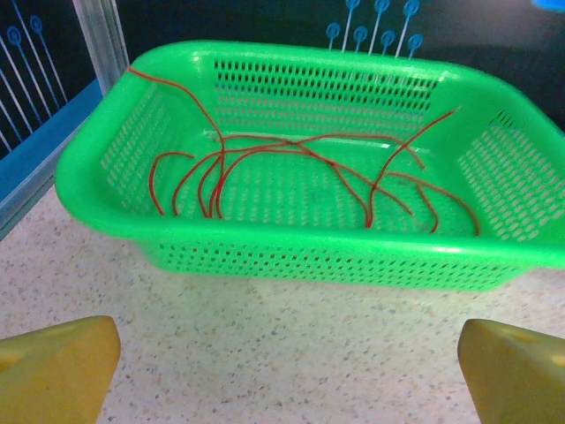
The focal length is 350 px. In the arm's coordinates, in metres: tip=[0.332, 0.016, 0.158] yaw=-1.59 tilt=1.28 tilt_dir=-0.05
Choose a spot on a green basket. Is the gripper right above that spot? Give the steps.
Green basket: pixel (291, 266)
Going straight down, the gripper lands: below the image
Error right in the image ≈ 0.013 m
Error up in the image ≈ 0.100 m
Image right, in the arm's axes = (cos(yaw), sin(yaw)) = (cos(-1.59), sin(-1.59)) = (-0.019, -1.000)
Image up, in the arm's axes = (-sin(yaw), cos(yaw)) = (1.000, -0.019)
Move = error right × image right + error up × image up = 0.013 × (-0.019, -1.000) + 0.100 × (1.000, -0.019) = (0.100, -0.015) m
New position = tip + move = (0.332, 0.016) + (0.100, -0.015) = (0.432, 0.001) m
Distance to move = √(0.100² + (-0.015)²) = 0.101 m
Lined up (within 0.02 m)? 0.101 ≥ 0.02, so no
